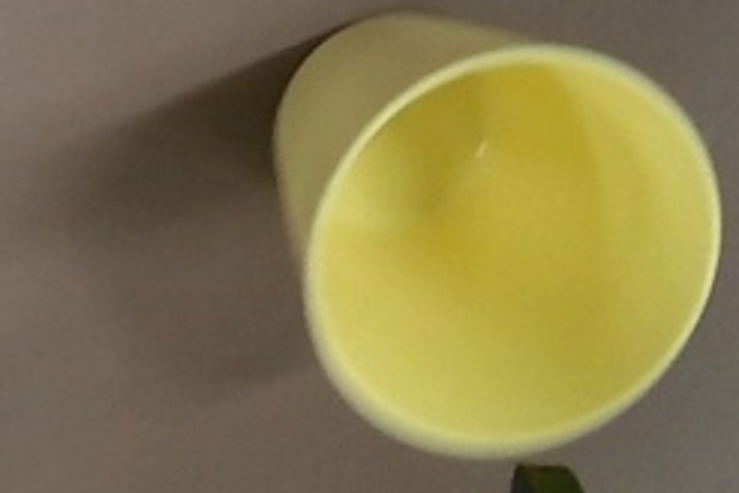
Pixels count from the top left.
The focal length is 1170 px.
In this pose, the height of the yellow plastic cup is 7.6 cm.
